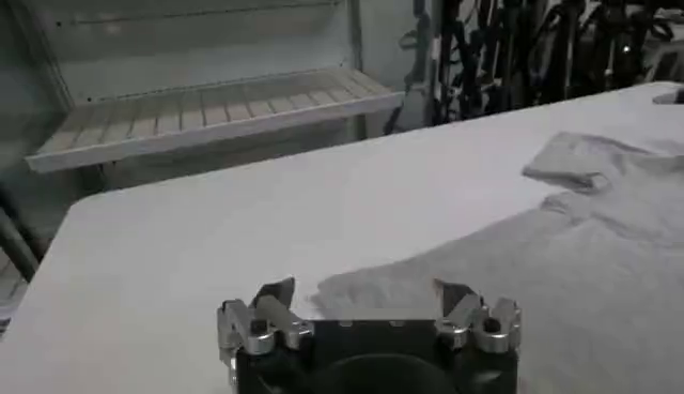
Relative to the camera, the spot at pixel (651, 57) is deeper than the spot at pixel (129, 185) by twenty-three centimetres.
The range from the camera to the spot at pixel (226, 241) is thirty-nine centimetres.
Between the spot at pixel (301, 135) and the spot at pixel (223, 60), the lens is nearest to the spot at pixel (223, 60).
